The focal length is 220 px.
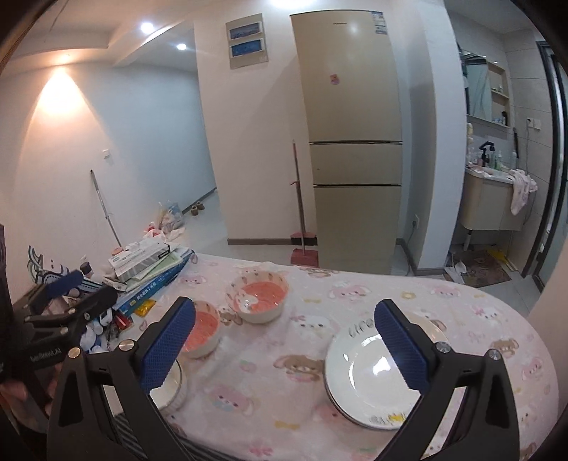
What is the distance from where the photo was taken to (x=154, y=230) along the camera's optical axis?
2.359 meters

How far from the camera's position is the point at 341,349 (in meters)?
0.294

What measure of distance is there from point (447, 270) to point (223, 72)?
2.424m

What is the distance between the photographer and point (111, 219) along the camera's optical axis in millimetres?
1832

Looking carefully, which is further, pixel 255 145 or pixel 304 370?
pixel 255 145

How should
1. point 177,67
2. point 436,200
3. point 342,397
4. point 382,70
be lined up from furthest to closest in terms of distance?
point 177,67, point 436,200, point 382,70, point 342,397

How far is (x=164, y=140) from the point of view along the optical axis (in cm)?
253.8

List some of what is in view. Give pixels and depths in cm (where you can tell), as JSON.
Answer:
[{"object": "white bowl", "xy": [168, 384]}, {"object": "fridge", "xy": [349, 142], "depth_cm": 104.8}]

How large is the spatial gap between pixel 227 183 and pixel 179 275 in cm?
143.7

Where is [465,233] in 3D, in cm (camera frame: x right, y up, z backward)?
(171.6, 3.1, -151.9)

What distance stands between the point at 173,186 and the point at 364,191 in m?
2.703

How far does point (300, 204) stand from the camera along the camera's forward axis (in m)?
1.556

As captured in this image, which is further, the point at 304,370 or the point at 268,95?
the point at 268,95

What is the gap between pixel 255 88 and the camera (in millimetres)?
1398

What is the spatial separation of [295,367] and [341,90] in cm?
117.4

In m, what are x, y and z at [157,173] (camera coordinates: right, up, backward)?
(-1.688, 0.853, -2.489)

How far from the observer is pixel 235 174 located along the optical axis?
1795mm

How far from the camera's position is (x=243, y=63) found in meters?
1.300
